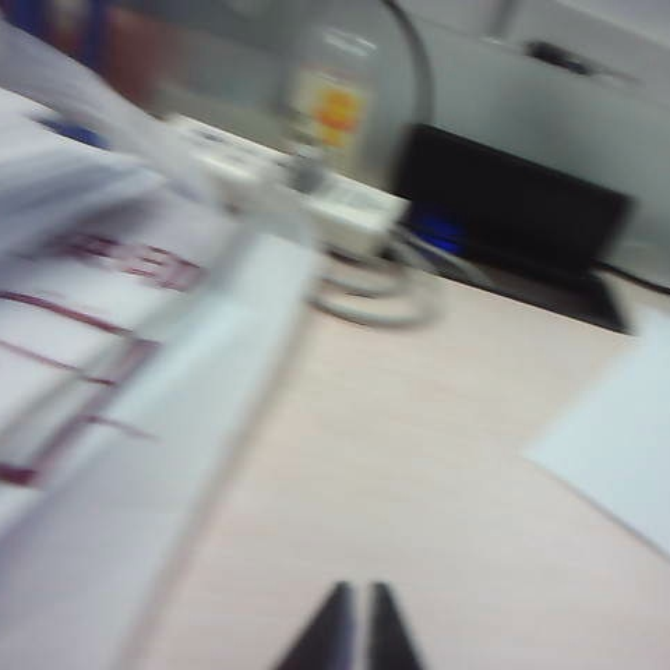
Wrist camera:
- How far across, left or right, is the power strip located at column 358, row 215 from the jaws? Roughly is fine. Say it as you would aloud.
- left by four centimetres
- Along the gripper's forward direction, how far do the fingertips have left to the power strip located at column 358, row 215? Roughly is fine. Say it as you would aloud.
- thirty-nine centimetres
